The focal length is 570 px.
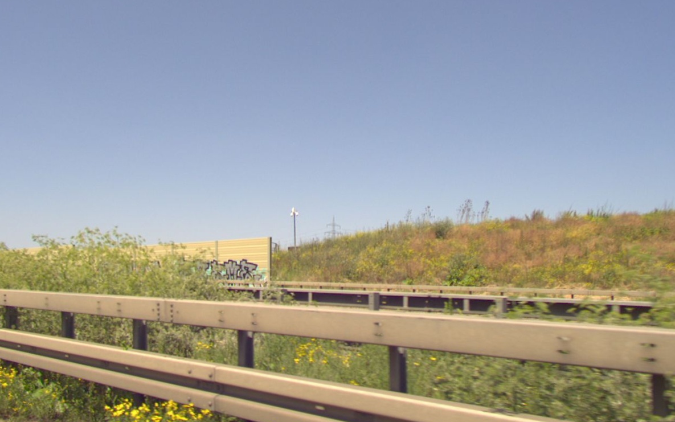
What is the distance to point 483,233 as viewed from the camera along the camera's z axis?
3533 centimetres

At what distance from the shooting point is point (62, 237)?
6845mm

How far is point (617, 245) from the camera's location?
2941cm

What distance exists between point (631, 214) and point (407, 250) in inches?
478

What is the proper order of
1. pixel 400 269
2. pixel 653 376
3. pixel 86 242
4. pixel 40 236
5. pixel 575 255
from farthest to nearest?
pixel 400 269, pixel 575 255, pixel 86 242, pixel 40 236, pixel 653 376

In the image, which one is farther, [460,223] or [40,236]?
[460,223]

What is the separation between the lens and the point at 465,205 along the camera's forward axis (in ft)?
128

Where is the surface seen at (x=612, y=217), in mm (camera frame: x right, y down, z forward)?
(15247, 411, 33585)

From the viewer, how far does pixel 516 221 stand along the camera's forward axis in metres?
35.9

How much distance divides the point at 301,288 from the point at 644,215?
30.3 m

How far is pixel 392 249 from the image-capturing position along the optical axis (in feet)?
121

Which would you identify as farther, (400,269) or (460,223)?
(460,223)

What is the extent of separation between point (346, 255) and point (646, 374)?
1338 inches

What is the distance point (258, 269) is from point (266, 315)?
103 centimetres

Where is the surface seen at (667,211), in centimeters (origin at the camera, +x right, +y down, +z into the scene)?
(1764, 8, 3265)

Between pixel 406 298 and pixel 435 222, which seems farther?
pixel 435 222

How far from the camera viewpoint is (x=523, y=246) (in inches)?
1282

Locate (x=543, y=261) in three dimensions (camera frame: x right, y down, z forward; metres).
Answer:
(10.25, 2.50, 29.71)

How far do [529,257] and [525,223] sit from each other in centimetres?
467

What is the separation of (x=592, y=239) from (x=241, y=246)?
2089 cm

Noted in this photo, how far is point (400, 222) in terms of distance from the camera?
40817mm

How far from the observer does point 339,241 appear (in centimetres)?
4186

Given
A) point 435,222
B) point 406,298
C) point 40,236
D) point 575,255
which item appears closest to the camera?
point 406,298
